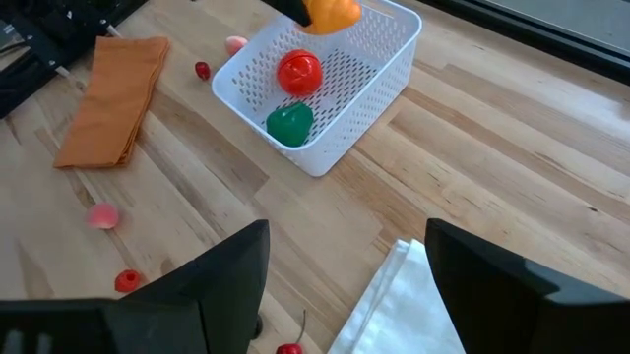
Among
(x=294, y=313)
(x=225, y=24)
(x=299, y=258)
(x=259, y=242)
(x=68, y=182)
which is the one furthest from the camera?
(x=225, y=24)

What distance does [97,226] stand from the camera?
37.8cm

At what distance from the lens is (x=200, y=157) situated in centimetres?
40.9

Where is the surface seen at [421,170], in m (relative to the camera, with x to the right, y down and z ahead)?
(0.108, -0.008, 0.342)

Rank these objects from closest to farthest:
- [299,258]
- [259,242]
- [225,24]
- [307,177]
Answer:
[259,242]
[299,258]
[307,177]
[225,24]

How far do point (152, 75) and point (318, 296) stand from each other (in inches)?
16.11

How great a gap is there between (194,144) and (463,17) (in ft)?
1.276

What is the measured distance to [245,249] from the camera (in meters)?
0.082

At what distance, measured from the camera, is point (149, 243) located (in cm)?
37.5

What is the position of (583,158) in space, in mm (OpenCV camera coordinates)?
(259, -19, 313)

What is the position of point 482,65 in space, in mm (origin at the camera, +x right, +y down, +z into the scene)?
(193, -135, 379)

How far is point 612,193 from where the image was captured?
295 mm

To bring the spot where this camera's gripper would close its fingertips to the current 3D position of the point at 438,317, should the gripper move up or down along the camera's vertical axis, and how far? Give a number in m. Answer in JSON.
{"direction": "down", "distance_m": 0.101}

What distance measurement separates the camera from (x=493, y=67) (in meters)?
0.375

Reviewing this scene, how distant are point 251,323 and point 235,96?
32.3 centimetres

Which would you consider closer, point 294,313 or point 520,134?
point 294,313

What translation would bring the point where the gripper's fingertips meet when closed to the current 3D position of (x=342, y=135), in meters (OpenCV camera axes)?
(0.011, -0.062, 0.217)

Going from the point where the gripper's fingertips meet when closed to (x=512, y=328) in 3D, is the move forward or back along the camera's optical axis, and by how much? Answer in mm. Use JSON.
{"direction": "back", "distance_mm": 44}

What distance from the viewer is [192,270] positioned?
0.069 metres

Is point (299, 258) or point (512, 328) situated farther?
point (299, 258)

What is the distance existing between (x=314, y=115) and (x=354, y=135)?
69 millimetres

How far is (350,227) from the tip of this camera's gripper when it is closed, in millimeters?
227

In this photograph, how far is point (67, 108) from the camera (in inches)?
19.86

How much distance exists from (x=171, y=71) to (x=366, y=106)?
33.2 cm

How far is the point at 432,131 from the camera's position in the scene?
35.8cm

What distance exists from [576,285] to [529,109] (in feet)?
1.137

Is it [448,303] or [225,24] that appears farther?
[225,24]
